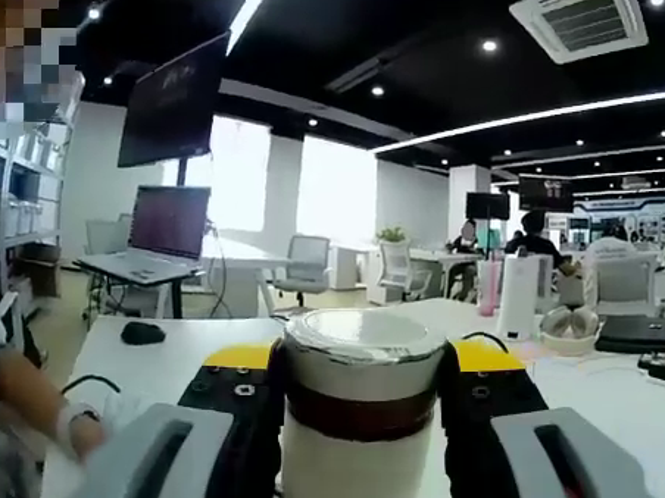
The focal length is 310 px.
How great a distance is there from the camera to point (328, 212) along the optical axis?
5.290 m

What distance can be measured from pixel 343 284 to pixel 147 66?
4.191 meters

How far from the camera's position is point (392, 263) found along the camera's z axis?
3.539m

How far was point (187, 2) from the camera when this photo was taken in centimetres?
196.1

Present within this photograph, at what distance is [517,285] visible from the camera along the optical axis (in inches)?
26.50

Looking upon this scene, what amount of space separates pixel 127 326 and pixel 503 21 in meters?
3.167

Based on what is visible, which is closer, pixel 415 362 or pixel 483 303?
pixel 415 362

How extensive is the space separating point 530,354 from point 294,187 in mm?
4743

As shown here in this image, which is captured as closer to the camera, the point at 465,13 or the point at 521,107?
the point at 465,13

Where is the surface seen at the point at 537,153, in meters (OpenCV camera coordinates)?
(3.495, -1.534, 4.275)

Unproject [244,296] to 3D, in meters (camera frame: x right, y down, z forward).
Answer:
(-0.800, 0.444, 2.756)

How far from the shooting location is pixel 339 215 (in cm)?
537.0

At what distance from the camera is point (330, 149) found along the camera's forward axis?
5296 mm

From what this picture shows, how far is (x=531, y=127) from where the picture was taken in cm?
376.3

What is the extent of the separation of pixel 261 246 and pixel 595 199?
5.996 m

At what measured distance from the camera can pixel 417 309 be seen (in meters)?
1.047

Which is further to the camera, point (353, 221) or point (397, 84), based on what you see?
point (353, 221)

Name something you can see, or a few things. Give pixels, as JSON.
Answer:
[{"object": "steel cup lid", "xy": [362, 353]}]
